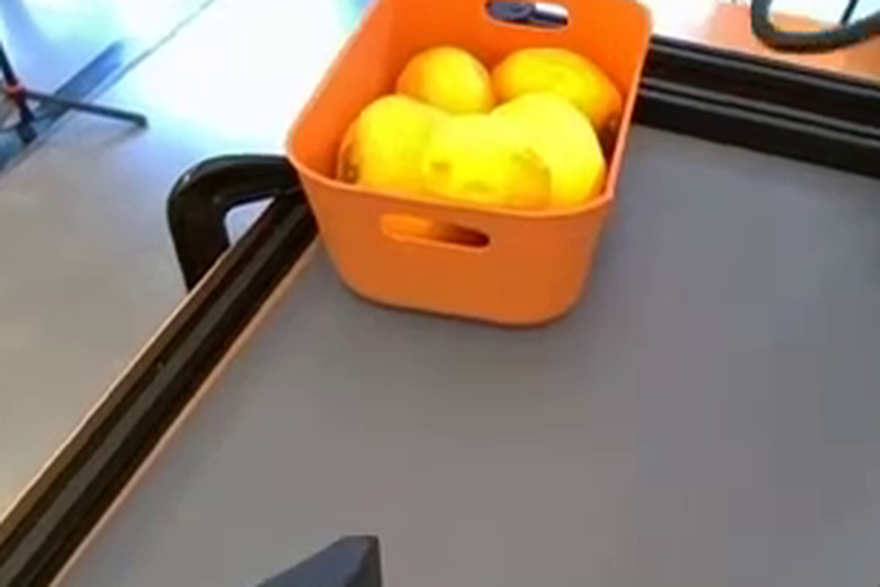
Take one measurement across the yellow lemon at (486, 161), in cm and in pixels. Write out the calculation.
Actual size ≈ 5.4 cm
Edges: (422, 161), (543, 161)
Apparent size = 543 − 422 = 121 px
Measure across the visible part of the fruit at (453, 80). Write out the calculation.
Actual size ≈ 4.8 cm
Edges: (408, 62), (490, 95)
Apparent size = √((490 − 408)² + (95 − 62)²) = 88 px
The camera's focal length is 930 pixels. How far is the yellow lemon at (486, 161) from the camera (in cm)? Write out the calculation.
Depth = focal length × actual size / apparent size = 930 × 5.4 / 121 = 41.5 cm
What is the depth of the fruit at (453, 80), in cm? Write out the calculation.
Depth = focal length × actual size / apparent size = 930 × 4.8 / 88 = 50.7 cm
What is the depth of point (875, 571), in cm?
36.6
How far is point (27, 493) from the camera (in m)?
0.353
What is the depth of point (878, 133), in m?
0.531
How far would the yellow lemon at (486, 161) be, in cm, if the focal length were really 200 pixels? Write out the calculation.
Depth = focal length × actual size / apparent size = 200 × 5.4 / 121 = 8.9 cm
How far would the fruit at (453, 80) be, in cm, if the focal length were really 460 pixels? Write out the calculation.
Depth = focal length × actual size / apparent size = 460 × 4.8 / 88 = 25.1 cm
